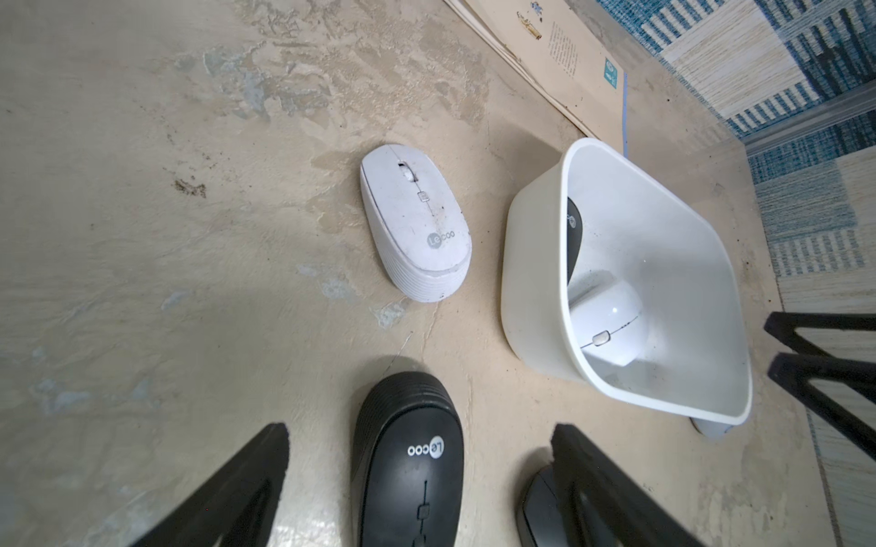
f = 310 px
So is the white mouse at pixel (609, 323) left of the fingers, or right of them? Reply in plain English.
The white mouse at pixel (609, 323) is positioned to the gripper's right.

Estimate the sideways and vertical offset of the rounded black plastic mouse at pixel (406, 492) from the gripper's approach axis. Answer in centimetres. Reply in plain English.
The in-plane displacement from the gripper axis to the rounded black plastic mouse at pixel (406, 492) amounts to 0.9 cm to the left and 6.2 cm down.

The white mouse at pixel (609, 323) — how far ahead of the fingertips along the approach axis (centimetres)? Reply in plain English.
The axial distance from the jaws to the white mouse at pixel (609, 323) is 13.5 cm.

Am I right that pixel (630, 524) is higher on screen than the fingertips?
No.

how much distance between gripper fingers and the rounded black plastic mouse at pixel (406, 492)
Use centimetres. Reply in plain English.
Straight-line range from the fingertips to the rounded black plastic mouse at pixel (406, 492): 6.5 cm.

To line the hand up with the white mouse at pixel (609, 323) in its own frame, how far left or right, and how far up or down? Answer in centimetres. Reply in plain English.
In the end effector's frame, pointing the fingers straight at the white mouse at pixel (609, 323) calls for a shift of 14.7 cm to the right and 6.0 cm down.

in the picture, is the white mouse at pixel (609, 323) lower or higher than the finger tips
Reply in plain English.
In the picture, the white mouse at pixel (609, 323) appears higher than the finger tips.

